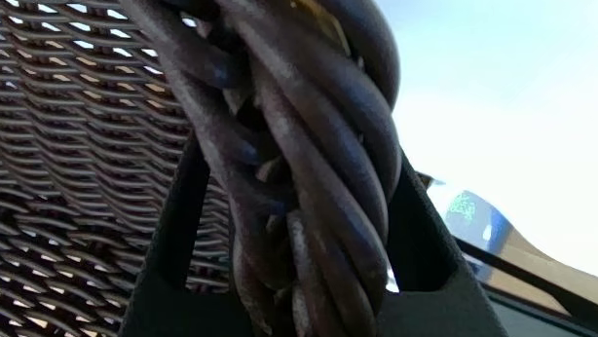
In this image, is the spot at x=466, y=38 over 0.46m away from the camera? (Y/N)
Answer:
N
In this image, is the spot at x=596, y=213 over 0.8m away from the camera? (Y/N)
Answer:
N
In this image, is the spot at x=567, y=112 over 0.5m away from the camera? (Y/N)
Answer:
N
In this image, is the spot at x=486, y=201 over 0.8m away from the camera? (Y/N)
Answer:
N
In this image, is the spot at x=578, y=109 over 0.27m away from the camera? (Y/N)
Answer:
Y
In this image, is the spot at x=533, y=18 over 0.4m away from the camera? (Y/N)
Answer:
N
